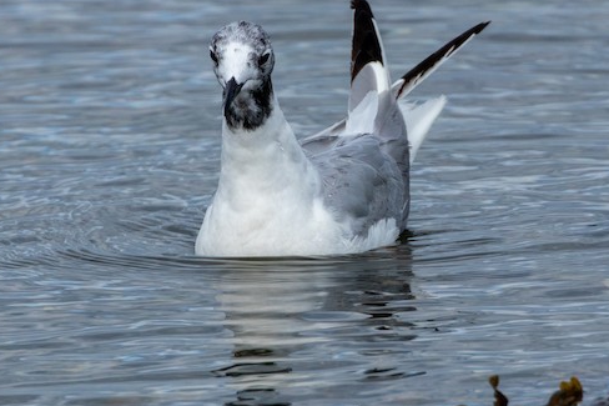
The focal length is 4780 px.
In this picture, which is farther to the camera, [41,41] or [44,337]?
[41,41]

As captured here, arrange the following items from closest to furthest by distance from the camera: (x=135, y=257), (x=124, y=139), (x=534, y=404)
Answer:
(x=534, y=404), (x=135, y=257), (x=124, y=139)

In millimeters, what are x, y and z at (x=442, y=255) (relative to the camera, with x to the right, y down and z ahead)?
(700, 266, 24247)

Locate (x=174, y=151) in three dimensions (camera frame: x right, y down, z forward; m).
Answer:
(-0.78, -0.30, 28.48)

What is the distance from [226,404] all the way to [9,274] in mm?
4187

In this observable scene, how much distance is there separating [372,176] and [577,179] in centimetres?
184

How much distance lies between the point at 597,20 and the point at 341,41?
5.86 ft

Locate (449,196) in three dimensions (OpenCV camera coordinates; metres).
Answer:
(0.81, -0.03, 26.54)

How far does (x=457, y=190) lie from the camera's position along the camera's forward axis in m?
26.7

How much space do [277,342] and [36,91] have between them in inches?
379

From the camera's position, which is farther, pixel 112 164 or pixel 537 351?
pixel 112 164

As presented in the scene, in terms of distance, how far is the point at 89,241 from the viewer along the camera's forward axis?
24944mm

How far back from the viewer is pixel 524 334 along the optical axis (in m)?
21.3

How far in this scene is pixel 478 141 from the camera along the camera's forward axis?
93.5 feet

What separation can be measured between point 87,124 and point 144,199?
2.98m

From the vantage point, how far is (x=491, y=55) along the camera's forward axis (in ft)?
105

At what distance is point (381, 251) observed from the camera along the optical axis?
24.6 meters

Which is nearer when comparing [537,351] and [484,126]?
[537,351]

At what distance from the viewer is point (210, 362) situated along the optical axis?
21002mm

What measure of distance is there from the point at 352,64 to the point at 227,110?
4.80m

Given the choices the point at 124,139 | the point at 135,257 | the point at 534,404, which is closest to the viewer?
the point at 534,404

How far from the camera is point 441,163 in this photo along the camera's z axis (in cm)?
2796

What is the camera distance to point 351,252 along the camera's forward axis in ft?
80.6
